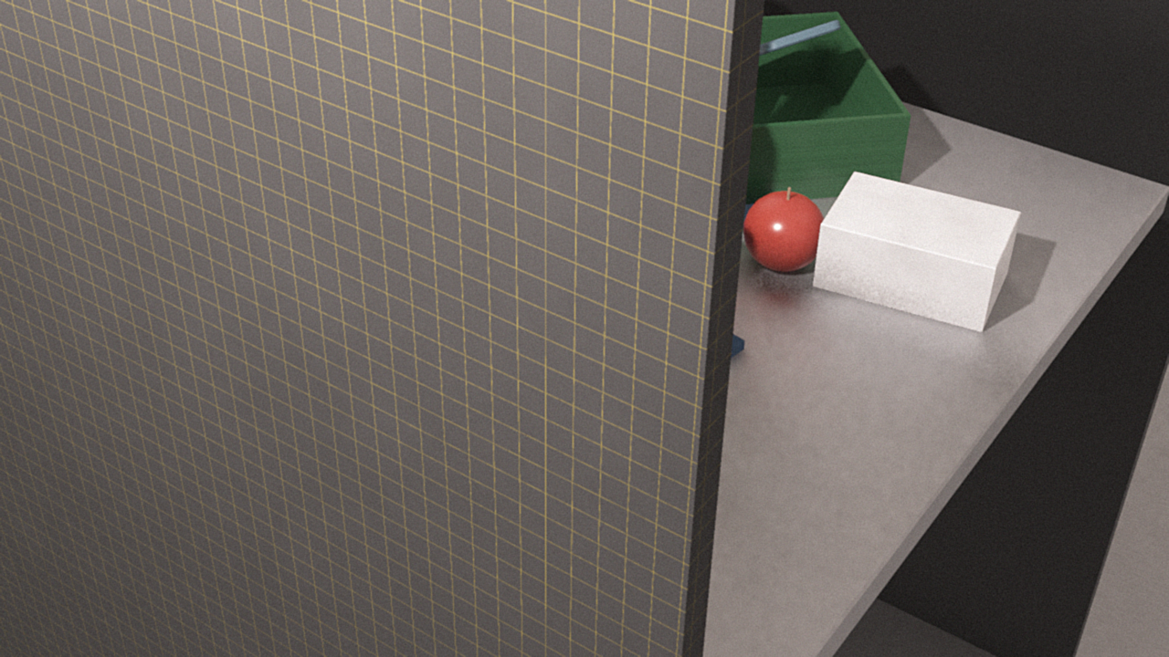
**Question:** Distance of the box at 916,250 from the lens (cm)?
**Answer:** 113.2

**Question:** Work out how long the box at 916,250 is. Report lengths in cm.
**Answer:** 14.4

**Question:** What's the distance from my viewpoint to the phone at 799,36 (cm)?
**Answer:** 124.4

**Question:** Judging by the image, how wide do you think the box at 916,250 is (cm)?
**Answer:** 10.2

